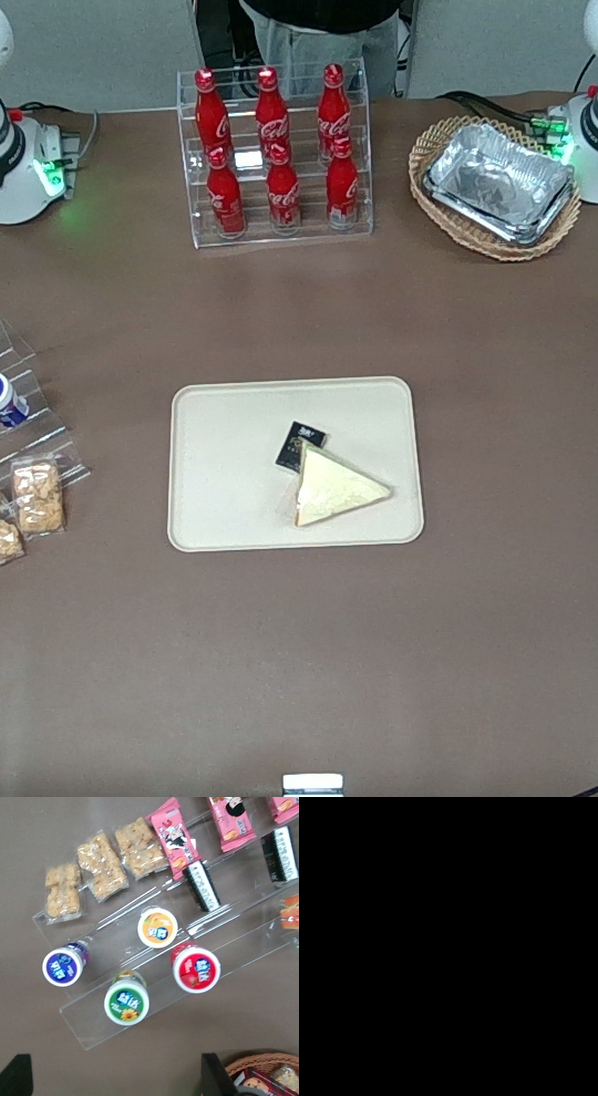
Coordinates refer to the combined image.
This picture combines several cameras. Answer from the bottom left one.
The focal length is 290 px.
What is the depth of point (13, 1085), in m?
0.117
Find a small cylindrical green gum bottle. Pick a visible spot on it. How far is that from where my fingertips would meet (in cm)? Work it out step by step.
Where the fingertips would meet: at (119, 1056), depth: about 15.5 cm
Small cylindrical green gum bottle: at (127, 1001), depth: about 35.3 cm
Forward = object depth - fingertip depth = 35.3 - 15.5 = 19.8 cm
Right of the fingertips: about -0.2 cm
Down from the fingertips: about 0.1 cm
Distance = sqrt(forward^2 + right^2 + down^2) = sqrt(19.8^2 + (-0.2)^2 + 0.1^2) = 19.8 cm
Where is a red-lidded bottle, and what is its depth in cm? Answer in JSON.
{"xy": [196, 969], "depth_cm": 34.4}
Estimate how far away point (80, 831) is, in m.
0.539
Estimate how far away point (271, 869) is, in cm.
43.6
